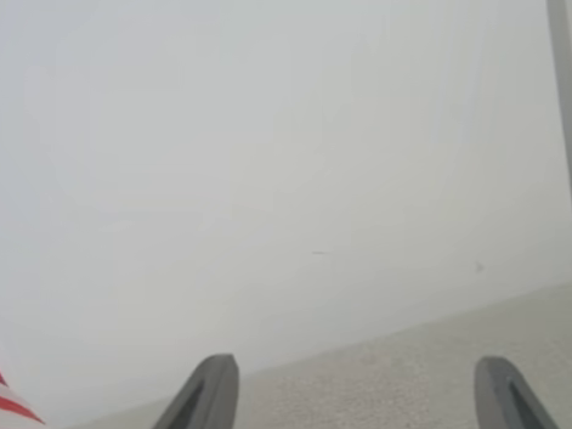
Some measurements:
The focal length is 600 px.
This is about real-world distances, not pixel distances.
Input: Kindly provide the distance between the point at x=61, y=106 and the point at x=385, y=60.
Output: 28.1 cm.
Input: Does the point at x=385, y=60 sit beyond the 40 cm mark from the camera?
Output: Yep.
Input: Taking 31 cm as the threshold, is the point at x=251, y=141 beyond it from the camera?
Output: Yep.
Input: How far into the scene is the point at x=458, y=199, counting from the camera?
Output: 55.9 cm.
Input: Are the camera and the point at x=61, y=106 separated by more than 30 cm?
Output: Yep.
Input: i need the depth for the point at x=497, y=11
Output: 51.3 cm.
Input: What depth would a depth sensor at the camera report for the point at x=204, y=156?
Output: 55.3 cm.
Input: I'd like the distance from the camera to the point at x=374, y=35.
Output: 52.0 cm.
